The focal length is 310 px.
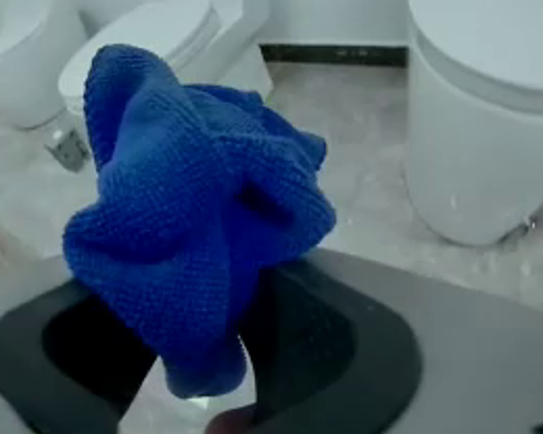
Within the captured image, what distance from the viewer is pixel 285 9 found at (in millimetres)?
1030

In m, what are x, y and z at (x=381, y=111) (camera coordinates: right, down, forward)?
(0.368, -0.321, 0.993)

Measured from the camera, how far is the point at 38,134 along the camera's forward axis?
1222 mm

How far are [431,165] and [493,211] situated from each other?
14.4cm

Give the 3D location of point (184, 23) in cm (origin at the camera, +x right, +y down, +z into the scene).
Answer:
(-20.0, -44.7, 62.7)

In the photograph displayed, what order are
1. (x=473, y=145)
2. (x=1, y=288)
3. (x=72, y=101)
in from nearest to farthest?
1. (x=1, y=288)
2. (x=473, y=145)
3. (x=72, y=101)

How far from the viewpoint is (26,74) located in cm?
103.1

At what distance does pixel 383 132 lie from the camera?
3.100 ft

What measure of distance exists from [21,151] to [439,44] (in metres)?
1.578

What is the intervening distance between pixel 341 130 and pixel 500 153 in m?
0.594

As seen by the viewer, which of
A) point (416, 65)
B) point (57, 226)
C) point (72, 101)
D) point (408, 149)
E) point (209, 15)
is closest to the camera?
point (416, 65)

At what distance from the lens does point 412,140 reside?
68.3 centimetres

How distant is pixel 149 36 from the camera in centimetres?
61.7

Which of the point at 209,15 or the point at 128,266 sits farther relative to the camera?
the point at 209,15

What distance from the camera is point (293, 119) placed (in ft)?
3.420

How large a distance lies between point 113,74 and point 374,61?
1.255m

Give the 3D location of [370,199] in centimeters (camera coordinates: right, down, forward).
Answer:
(25.3, -3.7, 83.4)

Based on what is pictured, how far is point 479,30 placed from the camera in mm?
374

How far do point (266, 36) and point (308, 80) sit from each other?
10.67 inches

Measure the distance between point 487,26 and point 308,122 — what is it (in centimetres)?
68.3

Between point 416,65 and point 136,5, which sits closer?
point 416,65

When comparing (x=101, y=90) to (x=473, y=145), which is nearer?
(x=101, y=90)

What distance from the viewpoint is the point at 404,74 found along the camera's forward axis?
1.077 meters
